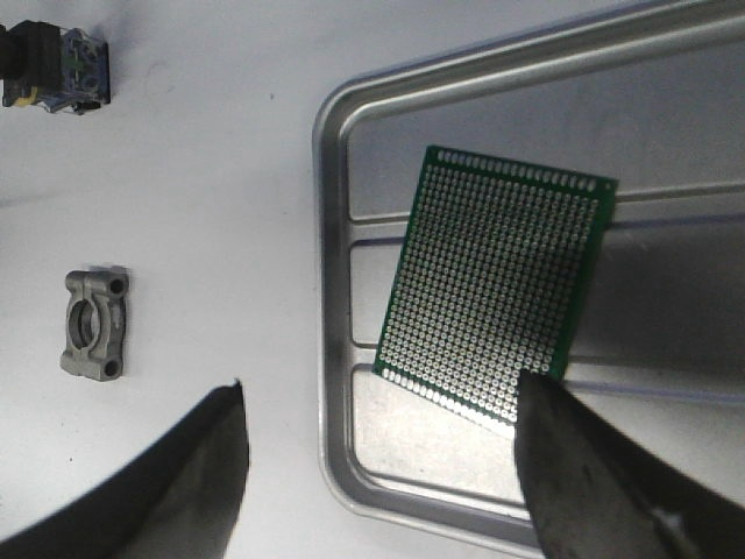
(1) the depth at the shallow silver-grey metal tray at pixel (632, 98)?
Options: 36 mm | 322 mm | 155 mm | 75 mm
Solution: 155 mm
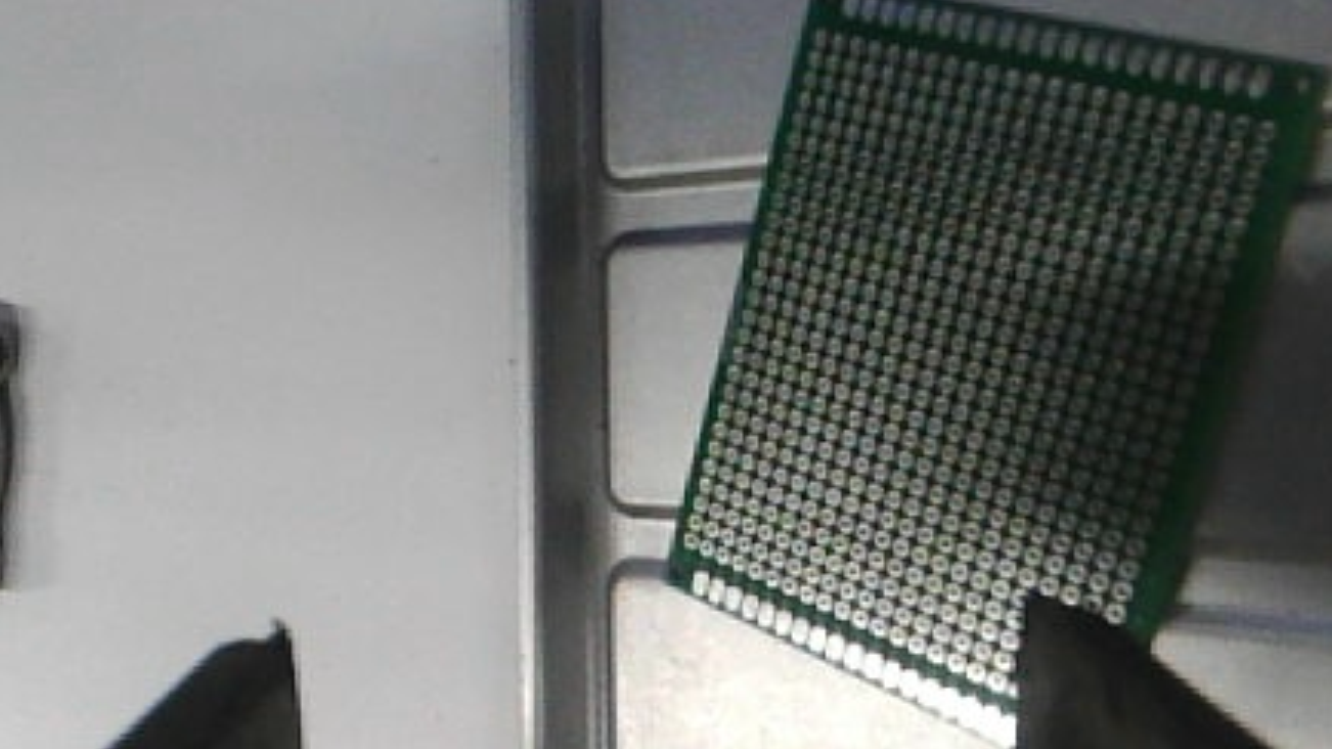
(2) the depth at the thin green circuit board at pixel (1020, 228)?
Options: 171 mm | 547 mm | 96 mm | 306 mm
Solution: 171 mm
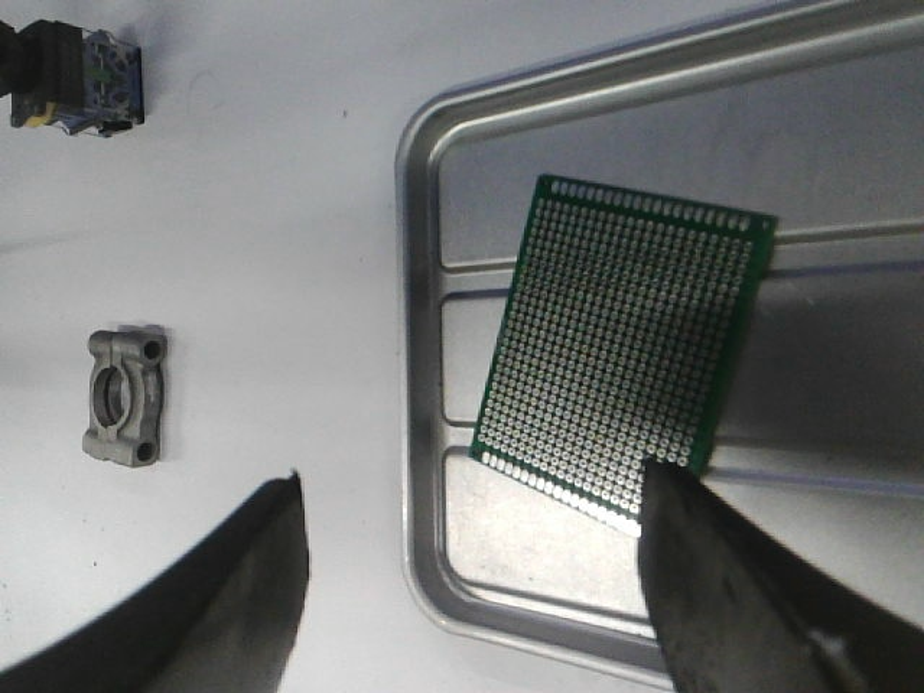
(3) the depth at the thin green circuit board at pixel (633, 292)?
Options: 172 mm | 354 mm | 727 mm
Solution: 172 mm
